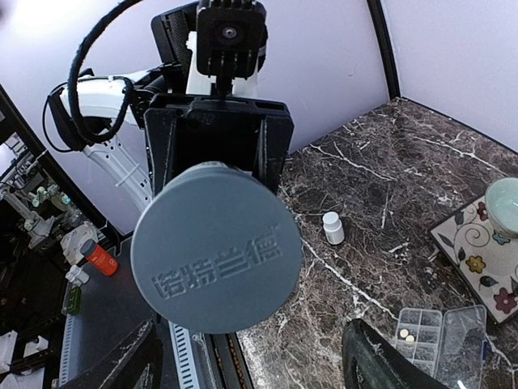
If the camera were level and pointing due north, would the flowered tile seen at <484, 255> be toward the east or west? east
Which edge should a side-to-side scan start from, left or right, if the grey cap seen at <216, 249> is meant to come after the small white bottle seen at <333, 227>? right
Starting at the small white bottle seen at <333, 227> and applying the offset to the flowered tile seen at <484, 255> twice, on which side of the flowered tile seen at <484, 255> do you land, left or right? right
